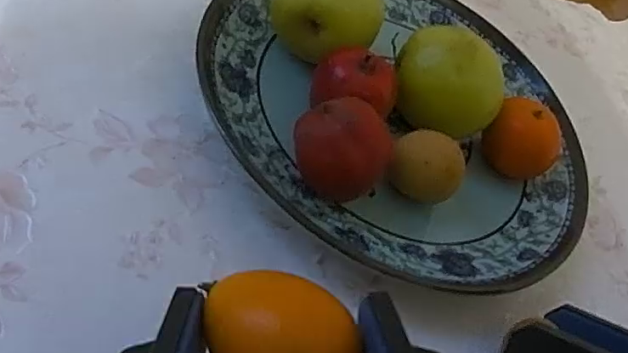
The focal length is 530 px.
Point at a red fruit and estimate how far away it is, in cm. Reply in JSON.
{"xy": [343, 144], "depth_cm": 15.5}
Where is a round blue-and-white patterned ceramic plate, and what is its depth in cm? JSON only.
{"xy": [500, 236], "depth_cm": 18.7}
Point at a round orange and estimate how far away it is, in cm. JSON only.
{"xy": [282, 339], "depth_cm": 10.4}
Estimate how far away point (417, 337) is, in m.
0.159
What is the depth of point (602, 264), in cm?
20.6
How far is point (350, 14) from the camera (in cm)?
18.7
